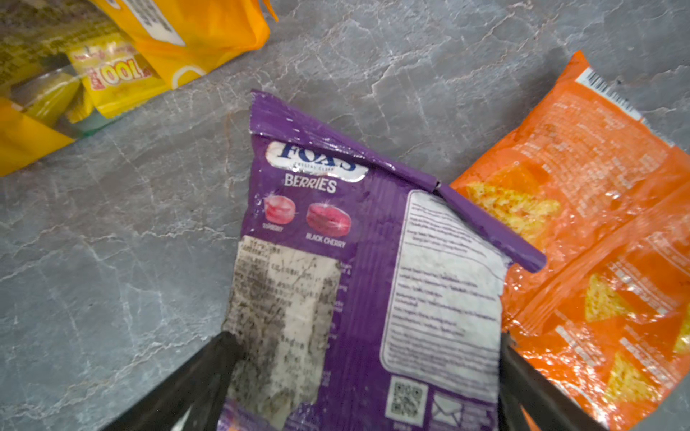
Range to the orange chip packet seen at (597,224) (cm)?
11.0 cm
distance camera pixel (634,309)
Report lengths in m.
0.110 m
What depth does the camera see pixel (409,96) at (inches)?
5.3 in
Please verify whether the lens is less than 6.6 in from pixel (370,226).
Yes
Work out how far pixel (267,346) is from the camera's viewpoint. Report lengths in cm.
8.3 cm
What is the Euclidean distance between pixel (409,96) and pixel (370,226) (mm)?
83 mm
